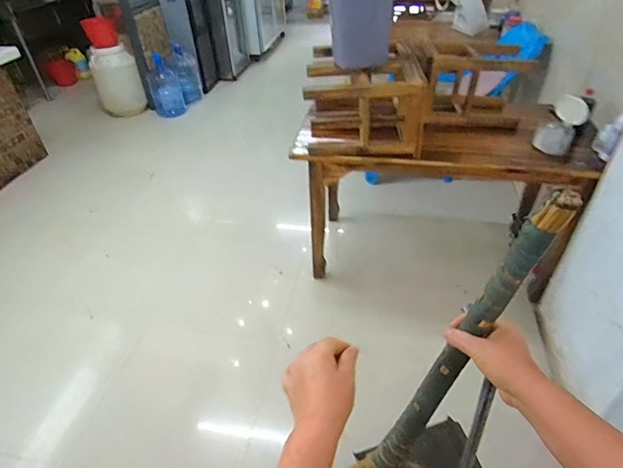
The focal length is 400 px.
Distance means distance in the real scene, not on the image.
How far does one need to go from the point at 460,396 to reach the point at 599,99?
4.867 ft

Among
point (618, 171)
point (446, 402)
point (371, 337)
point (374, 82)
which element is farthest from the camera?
point (371, 337)

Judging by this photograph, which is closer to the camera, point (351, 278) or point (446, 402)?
point (446, 402)

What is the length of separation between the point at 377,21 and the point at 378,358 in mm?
1359

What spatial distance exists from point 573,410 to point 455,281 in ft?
6.245

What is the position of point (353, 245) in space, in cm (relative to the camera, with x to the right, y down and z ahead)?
(26.2, 6.9, 251.9)

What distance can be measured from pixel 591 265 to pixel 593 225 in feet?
0.462

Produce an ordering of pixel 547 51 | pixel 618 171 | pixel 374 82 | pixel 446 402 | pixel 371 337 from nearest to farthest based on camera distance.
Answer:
pixel 446 402 < pixel 618 171 < pixel 374 82 < pixel 371 337 < pixel 547 51

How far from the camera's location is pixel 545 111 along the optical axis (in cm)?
174.8

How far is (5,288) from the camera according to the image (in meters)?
2.059

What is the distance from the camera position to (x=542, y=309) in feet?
5.932

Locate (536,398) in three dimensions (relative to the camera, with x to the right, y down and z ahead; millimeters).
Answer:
(232, 169, 414)

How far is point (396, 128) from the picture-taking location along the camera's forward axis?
1.622 meters

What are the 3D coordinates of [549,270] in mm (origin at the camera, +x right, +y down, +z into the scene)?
(1013, 155, 1705)

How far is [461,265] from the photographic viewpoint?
222.4 cm

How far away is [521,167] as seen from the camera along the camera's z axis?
1.428m

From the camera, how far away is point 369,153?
1.498 meters

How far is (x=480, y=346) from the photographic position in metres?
0.470

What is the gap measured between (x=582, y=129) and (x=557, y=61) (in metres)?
0.889

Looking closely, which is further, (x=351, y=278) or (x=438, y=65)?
(x=351, y=278)

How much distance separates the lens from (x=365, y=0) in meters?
1.352

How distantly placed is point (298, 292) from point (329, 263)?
214mm

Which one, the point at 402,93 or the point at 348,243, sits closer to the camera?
the point at 402,93
